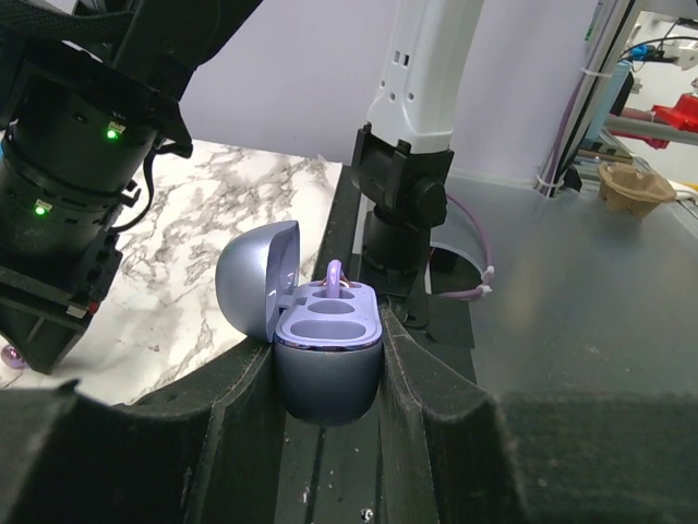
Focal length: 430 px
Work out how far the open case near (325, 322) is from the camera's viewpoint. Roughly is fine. 11 cm.
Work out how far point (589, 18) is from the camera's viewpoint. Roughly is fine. 56 cm.
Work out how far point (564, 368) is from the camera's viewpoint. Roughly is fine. 38 cm.
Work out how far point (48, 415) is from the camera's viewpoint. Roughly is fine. 3 cm.
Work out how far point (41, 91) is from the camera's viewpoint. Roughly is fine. 19 cm.
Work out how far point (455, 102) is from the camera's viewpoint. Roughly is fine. 35 cm.
